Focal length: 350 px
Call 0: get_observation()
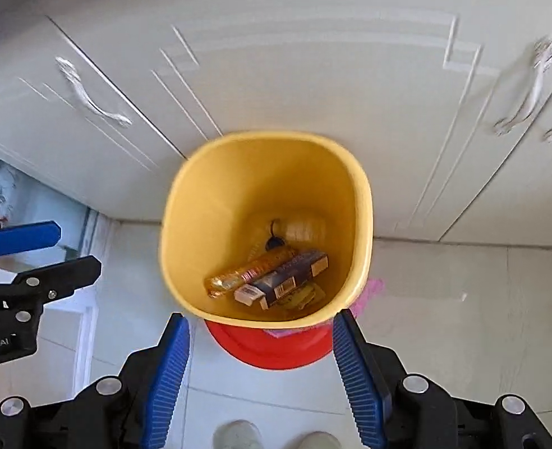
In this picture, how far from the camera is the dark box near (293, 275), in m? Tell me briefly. The depth is 0.489 m.
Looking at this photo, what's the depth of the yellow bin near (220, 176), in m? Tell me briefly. That's 0.443 m.
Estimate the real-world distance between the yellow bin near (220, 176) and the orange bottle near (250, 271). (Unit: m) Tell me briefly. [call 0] Close to 0.136 m.
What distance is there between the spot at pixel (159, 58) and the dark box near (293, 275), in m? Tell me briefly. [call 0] Close to 0.336 m.
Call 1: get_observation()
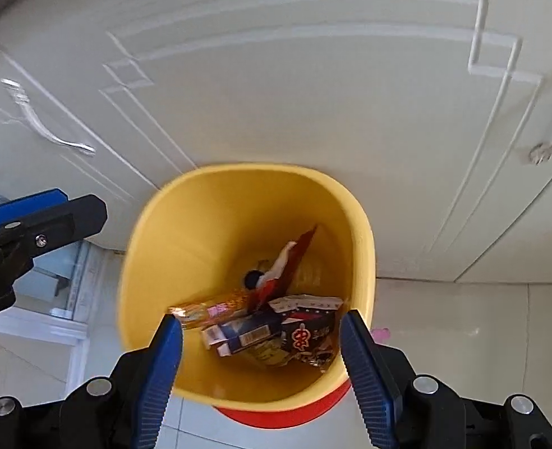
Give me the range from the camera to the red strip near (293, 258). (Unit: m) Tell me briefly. It's 0.375 m away.
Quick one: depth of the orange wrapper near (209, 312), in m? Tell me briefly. Approximately 0.381 m.
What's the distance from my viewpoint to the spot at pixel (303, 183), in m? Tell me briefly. I'd estimate 0.309 m.
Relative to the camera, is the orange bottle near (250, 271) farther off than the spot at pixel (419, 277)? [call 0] nope
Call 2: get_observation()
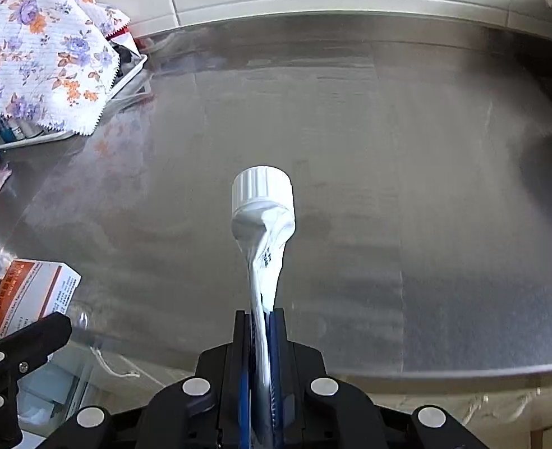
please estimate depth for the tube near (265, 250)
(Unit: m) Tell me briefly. I'd say 0.124 m.
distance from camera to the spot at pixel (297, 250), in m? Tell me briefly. Approximately 0.248 m.
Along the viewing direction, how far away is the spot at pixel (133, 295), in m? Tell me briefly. 0.241 m from the camera.
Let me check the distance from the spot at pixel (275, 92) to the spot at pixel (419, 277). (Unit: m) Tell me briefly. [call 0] Roughly 0.604 m in a straight line.
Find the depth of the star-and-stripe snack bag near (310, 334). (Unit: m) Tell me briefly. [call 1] The star-and-stripe snack bag near (310, 334) sits about 0.393 m away.
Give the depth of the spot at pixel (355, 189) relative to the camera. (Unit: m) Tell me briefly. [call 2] Close to 0.280 m.
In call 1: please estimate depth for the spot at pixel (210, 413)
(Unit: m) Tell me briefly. About 0.707 m from the camera.
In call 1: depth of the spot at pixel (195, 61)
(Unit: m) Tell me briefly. Estimated at 0.197 m.
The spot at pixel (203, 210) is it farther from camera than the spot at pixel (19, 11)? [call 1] yep
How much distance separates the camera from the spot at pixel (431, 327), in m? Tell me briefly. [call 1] Maybe 0.640 m.
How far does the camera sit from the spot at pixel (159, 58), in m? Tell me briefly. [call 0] It's about 0.274 m away.
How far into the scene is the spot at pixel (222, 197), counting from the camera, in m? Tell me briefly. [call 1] 0.365 m, roughly.
